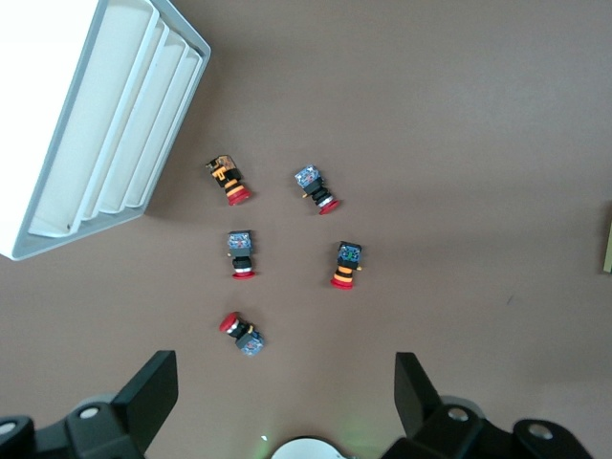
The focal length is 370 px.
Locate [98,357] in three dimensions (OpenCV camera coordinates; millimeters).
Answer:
(-382, 224, 666)

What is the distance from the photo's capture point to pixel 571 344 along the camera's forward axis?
2.202 feet

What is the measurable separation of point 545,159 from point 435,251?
0.762 ft

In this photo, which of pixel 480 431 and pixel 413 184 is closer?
pixel 480 431

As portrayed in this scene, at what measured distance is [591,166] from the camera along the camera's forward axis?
1.990ft

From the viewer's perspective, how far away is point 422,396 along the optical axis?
116 millimetres

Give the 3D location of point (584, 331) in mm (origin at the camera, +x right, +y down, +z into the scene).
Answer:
(500, 177, 666)

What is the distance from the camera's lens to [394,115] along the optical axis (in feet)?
1.92

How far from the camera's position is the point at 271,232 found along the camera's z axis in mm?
623

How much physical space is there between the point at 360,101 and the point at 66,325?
0.64 meters

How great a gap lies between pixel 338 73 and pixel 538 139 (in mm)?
342

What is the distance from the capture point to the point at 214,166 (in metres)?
0.57

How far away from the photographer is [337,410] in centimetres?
69.3

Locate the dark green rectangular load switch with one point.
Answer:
[608, 239]

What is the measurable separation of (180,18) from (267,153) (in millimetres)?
222

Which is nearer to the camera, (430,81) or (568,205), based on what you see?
(430,81)

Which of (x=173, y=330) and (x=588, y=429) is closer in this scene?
(x=173, y=330)

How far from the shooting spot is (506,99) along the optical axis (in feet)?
1.91
